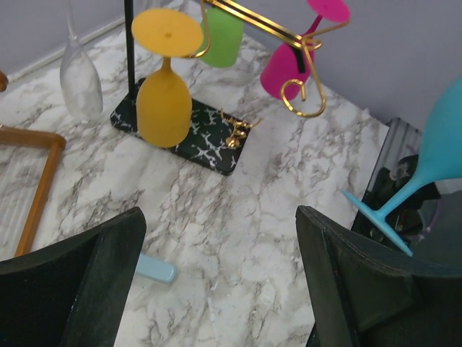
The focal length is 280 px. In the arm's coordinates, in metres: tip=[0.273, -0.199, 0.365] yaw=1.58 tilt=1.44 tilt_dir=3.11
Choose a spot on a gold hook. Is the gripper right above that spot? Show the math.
Gold hook: pixel (204, 50)
Spot straight below the gripper: (171, 305)
Offset right in the picture ~ -0.008 m (as if seen from straight overhead; perspective puts the point's pixel right of the landing spot)
Offset up in the picture ~ 0.224 m
Picture right, in the arm's axes = (cos(yaw), sin(yaw)) = (cos(1.58), sin(1.58)) = (-0.009, 1.000)
Picture up, in the arm's axes = (-sin(yaw), cos(yaw)) = (-1.000, -0.009)
Move = offset right * picture right + offset up * picture up = -0.008 * (-0.009, 1.000) + 0.224 * (-1.000, -0.009) = (-0.224, -0.010) m
Goal = tip + move = (0.273, -0.199) + (-0.224, -0.010) = (0.049, -0.209) m
Length of the move = sqrt((-0.224)**2 + (-0.010)**2) = 0.224 m
Lined up (within 0.02 m)? 0.224 >= 0.02, so no
